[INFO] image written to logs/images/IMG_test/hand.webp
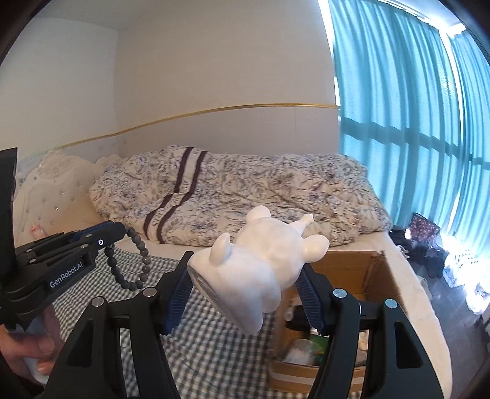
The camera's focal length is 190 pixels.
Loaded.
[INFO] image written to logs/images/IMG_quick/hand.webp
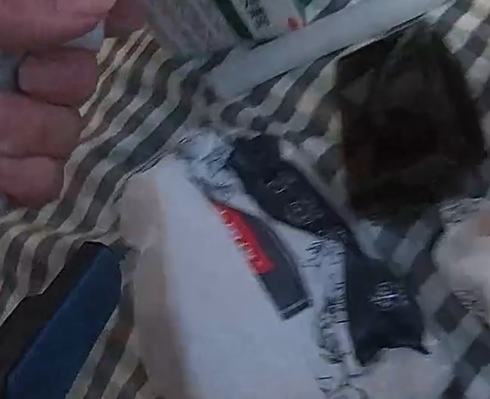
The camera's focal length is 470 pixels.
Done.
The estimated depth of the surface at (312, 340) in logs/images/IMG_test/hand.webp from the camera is 10.8 in.
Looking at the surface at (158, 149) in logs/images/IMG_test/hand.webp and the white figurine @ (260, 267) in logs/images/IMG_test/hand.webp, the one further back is the surface at (158, 149) in logs/images/IMG_test/hand.webp.
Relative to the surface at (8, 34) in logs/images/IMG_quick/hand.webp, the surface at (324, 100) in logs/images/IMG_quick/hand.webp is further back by 4.0 in.
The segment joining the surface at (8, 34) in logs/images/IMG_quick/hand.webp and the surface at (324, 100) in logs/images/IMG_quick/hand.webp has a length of 5.6 in.
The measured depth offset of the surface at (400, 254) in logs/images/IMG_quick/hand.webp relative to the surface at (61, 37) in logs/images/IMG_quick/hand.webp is 2.1 in.
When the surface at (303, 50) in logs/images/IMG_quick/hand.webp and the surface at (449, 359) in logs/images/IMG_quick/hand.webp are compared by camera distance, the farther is the surface at (303, 50) in logs/images/IMG_quick/hand.webp.
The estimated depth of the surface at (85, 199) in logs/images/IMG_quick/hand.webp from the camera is 9.2 in.
